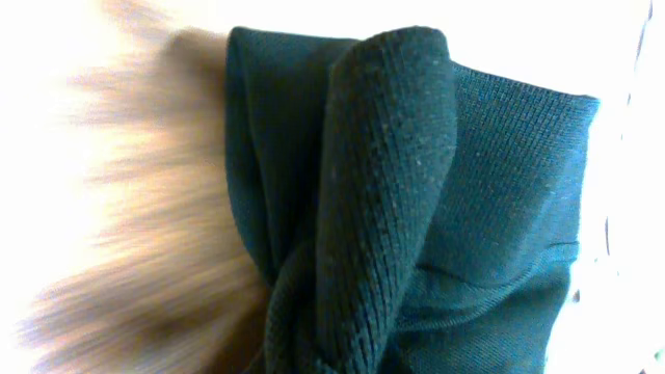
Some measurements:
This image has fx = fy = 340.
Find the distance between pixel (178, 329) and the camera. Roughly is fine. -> About 9 centimeters.
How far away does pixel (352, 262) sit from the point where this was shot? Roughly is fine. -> About 6 centimeters.
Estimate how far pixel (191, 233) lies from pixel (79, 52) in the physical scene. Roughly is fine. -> About 5 centimeters.
